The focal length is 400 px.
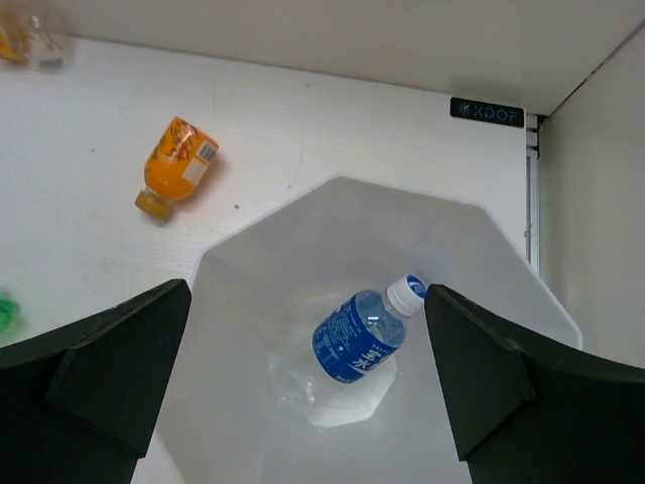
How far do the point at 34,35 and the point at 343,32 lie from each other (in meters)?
0.441

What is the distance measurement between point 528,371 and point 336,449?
16.58 inches

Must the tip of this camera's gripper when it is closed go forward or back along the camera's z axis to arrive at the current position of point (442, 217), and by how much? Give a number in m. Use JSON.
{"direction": "forward", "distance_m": 0.092}

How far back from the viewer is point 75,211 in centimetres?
50.5

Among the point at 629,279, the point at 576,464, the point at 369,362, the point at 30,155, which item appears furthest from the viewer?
the point at 30,155

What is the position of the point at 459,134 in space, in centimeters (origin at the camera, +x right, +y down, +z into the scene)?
(19.7, -16.4, 57.0)

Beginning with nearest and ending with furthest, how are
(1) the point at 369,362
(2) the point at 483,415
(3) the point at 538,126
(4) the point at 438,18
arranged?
(2) the point at 483,415 → (1) the point at 369,362 → (4) the point at 438,18 → (3) the point at 538,126

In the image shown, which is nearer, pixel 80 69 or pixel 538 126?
pixel 80 69

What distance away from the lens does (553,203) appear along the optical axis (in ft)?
1.840

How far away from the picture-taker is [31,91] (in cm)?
54.1

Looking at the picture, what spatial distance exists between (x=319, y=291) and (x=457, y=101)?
14.02 inches

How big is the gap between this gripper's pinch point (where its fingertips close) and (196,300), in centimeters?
9.4

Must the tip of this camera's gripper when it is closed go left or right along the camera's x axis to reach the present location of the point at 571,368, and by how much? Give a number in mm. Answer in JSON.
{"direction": "right", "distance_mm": 51}

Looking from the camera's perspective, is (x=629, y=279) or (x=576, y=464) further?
(x=629, y=279)

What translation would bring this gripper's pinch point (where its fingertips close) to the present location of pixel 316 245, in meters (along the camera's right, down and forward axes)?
(0.002, -0.019, 0.163)

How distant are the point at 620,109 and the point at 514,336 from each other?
51.4 centimetres

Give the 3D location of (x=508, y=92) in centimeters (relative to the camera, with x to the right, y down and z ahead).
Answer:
(26.8, -22.5, 56.6)

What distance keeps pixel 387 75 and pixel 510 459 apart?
0.560 metres

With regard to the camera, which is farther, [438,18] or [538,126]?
[538,126]

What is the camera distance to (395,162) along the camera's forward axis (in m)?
0.552

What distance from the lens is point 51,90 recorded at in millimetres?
543

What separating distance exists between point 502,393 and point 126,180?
540 millimetres

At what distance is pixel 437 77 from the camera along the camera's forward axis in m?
0.552

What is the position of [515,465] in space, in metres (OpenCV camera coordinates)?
(0.040, 0.045, 0.080)

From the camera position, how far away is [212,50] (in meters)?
0.556

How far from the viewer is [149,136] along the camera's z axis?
53.6 cm

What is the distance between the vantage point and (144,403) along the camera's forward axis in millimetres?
113
